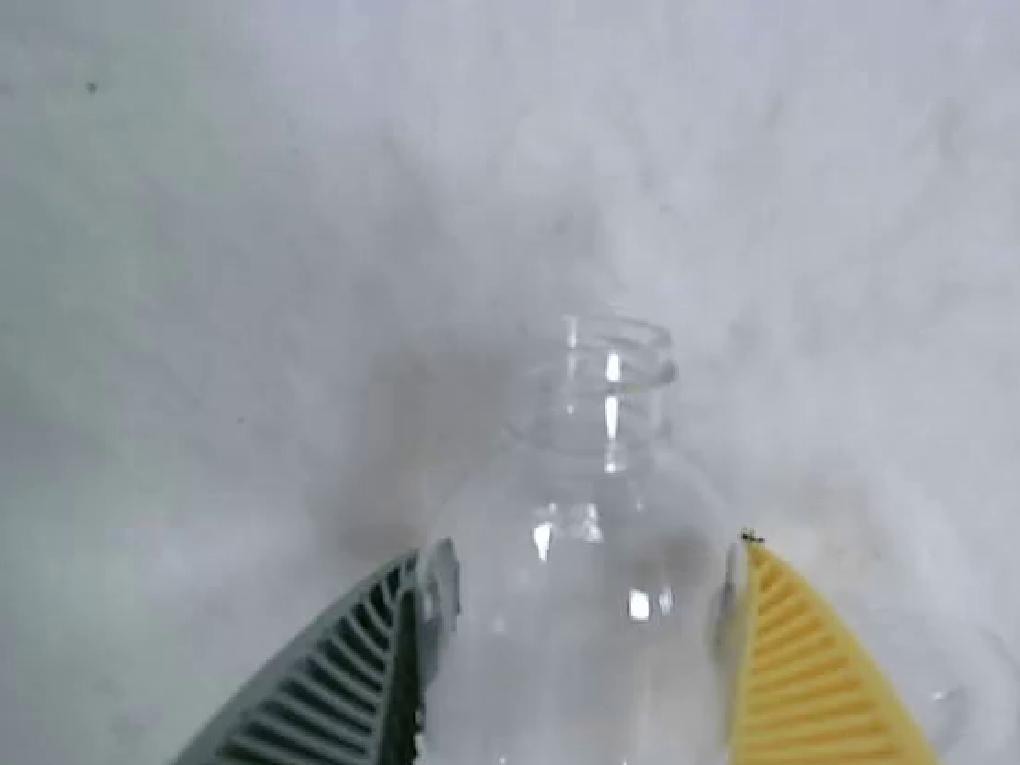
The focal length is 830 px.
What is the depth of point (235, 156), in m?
0.119
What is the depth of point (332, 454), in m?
0.131
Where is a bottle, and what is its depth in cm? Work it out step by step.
Position in the image: (575, 760)
Edge pixels: (423, 596), (721, 605)
Span in the image = sqrt((721 - 423)^2 + (605 - 596)^2) = 298 px
Actual span ≈ 4.6 cm
Depth = focal length * actual span / span in the image = 830 * 4.6 / 298 = 12.8 cm
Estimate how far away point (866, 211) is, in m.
0.121
